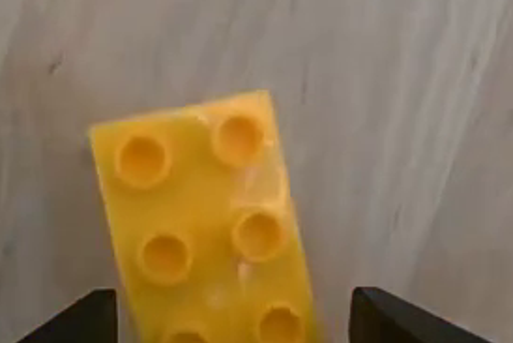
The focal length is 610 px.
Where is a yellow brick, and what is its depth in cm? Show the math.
Position in the image: (190, 160)
Endpoints: (130, 308), (306, 269)
Apparent span = sqrt((306 - 130)**2 + (308 - 269)**2) = 180 px
Actual span ~ 3.0 cm
Depth = focal length * actual span / apparent span = 610 * 3.0 / 180 = 10.2 cm
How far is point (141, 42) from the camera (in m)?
0.122
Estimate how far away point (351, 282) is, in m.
0.126
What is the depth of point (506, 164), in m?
0.129
